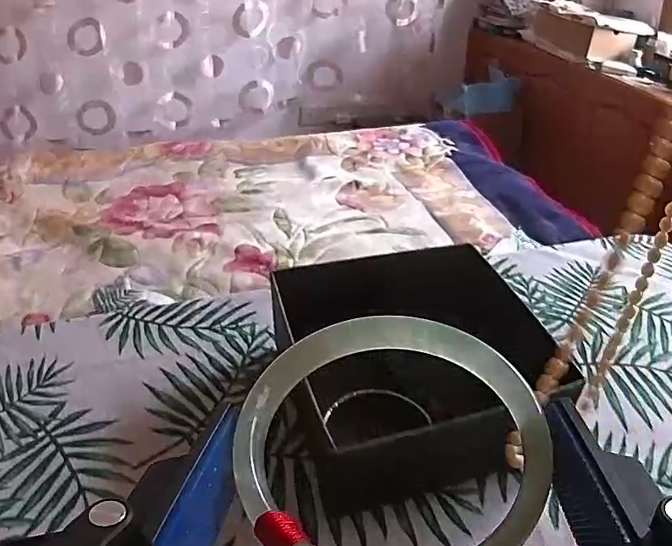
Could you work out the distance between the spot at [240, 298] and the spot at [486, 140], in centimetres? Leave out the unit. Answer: 126.3
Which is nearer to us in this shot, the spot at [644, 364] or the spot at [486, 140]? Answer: spot at [644, 364]
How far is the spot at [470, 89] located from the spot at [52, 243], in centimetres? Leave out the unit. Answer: 146.9
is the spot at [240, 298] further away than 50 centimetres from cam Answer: No.
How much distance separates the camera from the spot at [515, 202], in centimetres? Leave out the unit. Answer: 113.9
